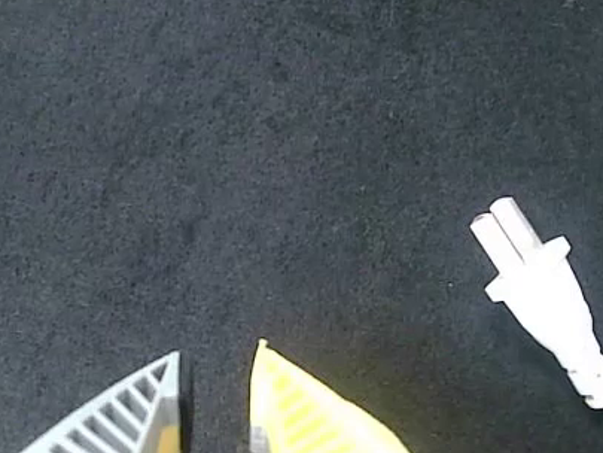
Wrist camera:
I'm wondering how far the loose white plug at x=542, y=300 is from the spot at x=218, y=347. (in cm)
8 cm

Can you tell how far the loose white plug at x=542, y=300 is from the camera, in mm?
169 mm

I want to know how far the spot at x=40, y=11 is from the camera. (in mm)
199 mm

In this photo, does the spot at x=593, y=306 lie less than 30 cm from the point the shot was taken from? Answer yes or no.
Yes

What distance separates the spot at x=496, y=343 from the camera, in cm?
18 cm

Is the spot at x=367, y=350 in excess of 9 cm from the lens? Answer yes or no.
Yes

